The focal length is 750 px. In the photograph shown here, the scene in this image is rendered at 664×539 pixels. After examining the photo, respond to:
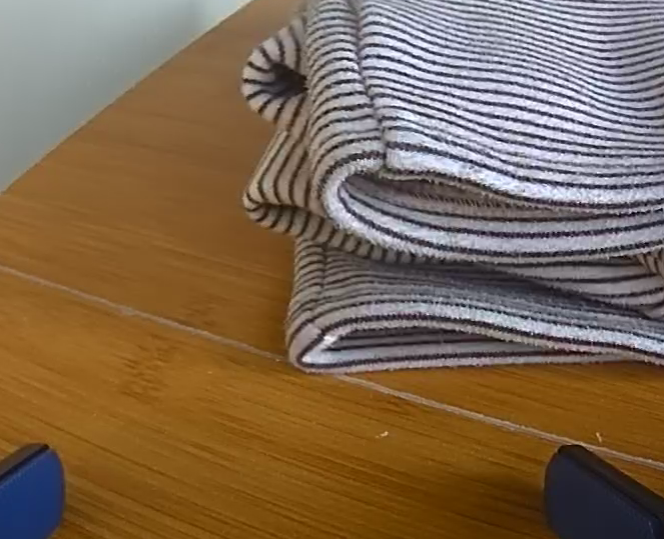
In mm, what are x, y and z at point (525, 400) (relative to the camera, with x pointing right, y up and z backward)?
(46, -31, -170)

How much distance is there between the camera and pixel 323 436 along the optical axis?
0.531 feet

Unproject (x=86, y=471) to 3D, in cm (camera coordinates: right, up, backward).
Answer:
(-5.3, -4.4, -15.1)

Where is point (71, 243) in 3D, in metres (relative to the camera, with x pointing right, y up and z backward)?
(-0.076, 0.008, -0.211)

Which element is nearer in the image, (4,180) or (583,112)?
(583,112)

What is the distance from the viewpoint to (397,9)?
0.169 m

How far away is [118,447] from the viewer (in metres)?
0.157

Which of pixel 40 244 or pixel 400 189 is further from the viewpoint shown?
pixel 40 244

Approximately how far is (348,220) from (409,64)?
0.127 ft

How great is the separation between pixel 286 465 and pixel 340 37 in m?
0.094

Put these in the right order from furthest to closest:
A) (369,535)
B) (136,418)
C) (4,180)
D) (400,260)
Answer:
(4,180), (400,260), (136,418), (369,535)

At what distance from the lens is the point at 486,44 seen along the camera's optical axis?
173 millimetres

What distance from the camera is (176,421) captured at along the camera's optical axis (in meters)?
0.163

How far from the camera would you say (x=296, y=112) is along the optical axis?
174 millimetres

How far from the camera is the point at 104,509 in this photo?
0.472 ft

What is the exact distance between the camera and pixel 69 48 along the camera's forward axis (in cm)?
40.1

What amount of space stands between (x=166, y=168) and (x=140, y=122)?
0.037 m

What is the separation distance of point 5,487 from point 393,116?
0.313 feet

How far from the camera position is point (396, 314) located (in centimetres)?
16.5

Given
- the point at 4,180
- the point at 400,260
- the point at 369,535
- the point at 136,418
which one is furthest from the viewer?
the point at 4,180

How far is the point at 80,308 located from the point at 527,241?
0.376ft

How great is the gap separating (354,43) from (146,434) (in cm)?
9.8
